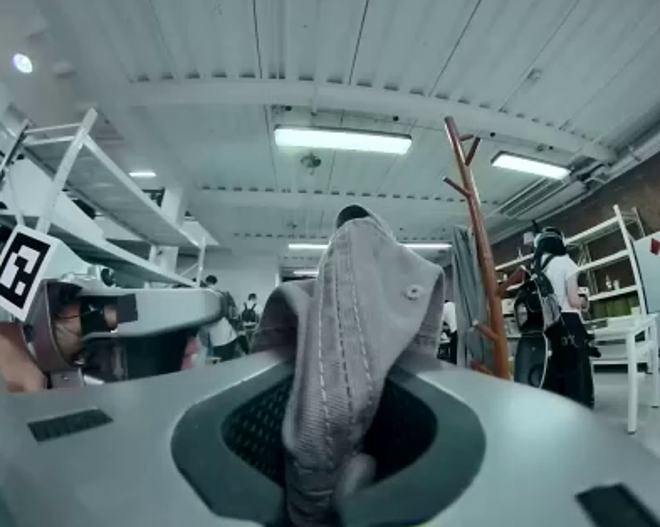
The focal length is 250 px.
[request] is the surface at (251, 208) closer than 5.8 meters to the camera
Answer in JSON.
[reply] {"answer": true}
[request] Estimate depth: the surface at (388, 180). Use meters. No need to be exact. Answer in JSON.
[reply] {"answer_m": 3.2}
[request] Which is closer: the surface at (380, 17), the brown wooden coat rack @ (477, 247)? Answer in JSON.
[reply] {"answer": "brown wooden coat rack @ (477, 247)"}
